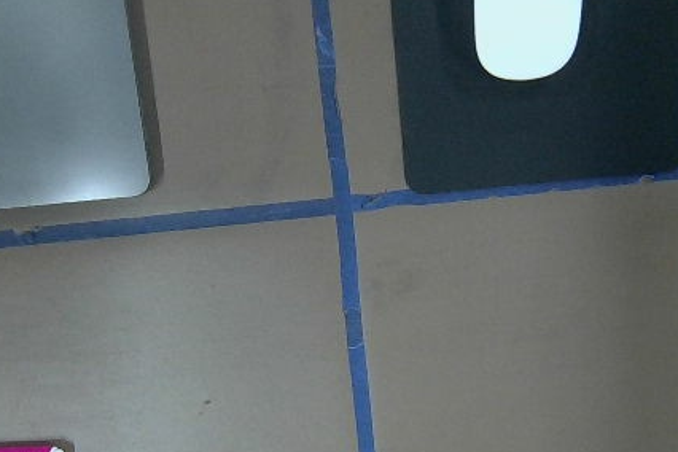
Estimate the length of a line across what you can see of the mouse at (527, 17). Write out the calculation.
Real span ≈ 5.9 cm
Edge pixels: (473, 17), (581, 17)
Span in pixels = 581 - 473 = 108 px
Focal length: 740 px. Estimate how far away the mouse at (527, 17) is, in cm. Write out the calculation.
Distance = focal length × real span / span in pixels = 740 × 5.9 / 108 = 40.4 cm
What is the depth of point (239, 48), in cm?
41.4
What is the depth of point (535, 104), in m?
0.42
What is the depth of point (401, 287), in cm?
44.2
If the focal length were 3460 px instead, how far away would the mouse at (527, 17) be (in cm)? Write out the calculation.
Distance = focal length × real span / span in pixels = 3460 × 5.9 / 108 = 189.0 cm
